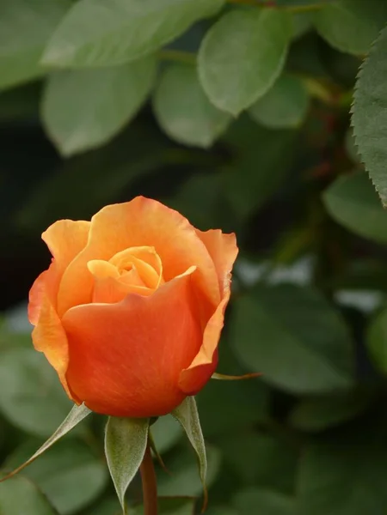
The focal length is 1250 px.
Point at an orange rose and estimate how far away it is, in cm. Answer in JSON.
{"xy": [132, 306], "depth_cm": 33.4}
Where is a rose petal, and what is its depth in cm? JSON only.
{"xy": [215, 323], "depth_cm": 33.5}
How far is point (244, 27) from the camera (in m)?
0.467
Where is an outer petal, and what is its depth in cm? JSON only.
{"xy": [47, 292], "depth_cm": 34.0}
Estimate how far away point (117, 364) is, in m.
0.346
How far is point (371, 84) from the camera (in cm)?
38.8
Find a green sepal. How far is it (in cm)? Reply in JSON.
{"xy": [193, 437], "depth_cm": 35.6}
